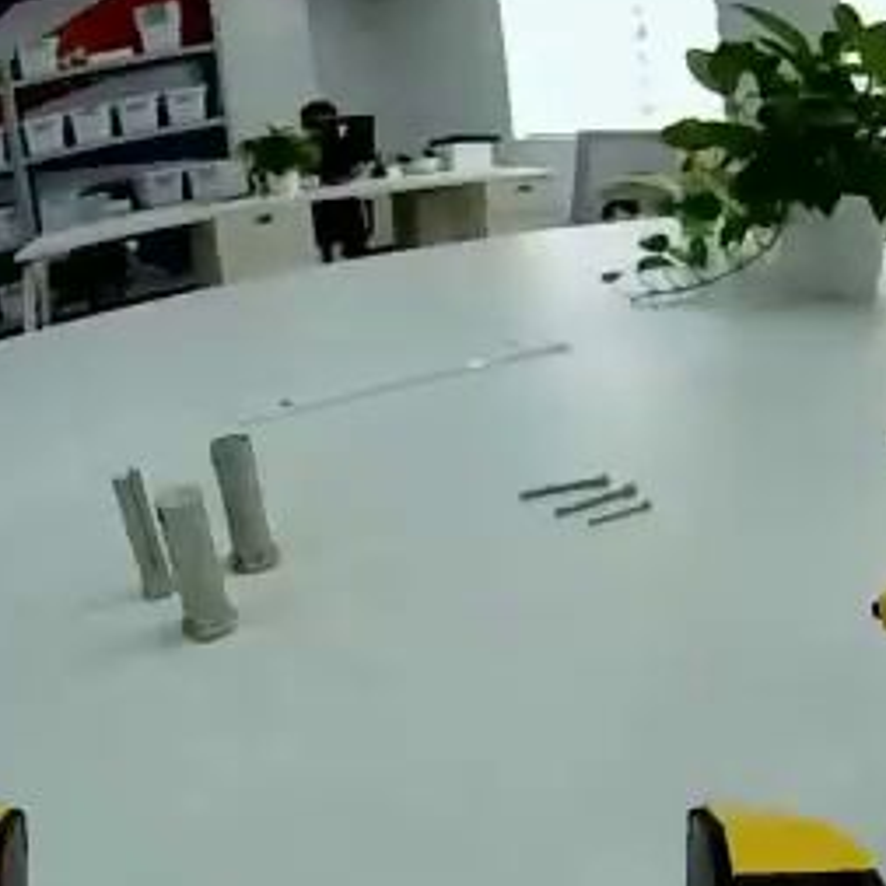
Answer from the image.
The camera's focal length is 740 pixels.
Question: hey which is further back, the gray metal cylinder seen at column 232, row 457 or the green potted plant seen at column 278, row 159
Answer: The green potted plant, it's more distant.

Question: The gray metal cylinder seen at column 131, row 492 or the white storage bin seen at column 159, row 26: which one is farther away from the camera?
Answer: It's the white storage bin.

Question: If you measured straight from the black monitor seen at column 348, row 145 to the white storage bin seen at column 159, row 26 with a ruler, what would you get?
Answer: Approximately 2256 millimeters.

